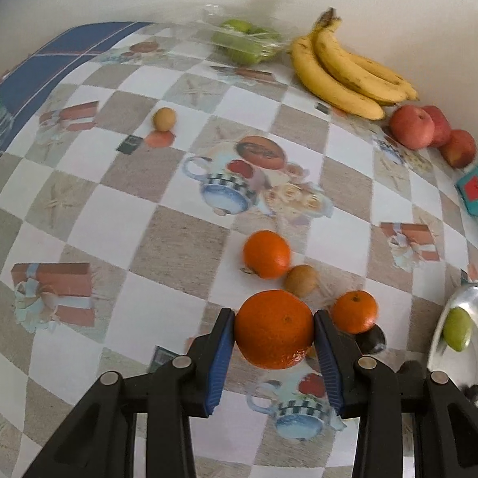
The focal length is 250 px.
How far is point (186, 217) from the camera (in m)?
0.192
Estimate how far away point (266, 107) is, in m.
0.258
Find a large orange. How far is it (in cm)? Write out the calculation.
Pixel: (267, 254)
Edge pixels: (247, 239), (287, 269)
Size in pixels = √((287 − 247)² + (269 − 239)²) = 50 px
True size ≈ 3.6 cm
Depth = focal length × true size ÷ size in pixels = 250 × 3.6 ÷ 50 = 18.0 cm
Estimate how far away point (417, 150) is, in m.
0.334
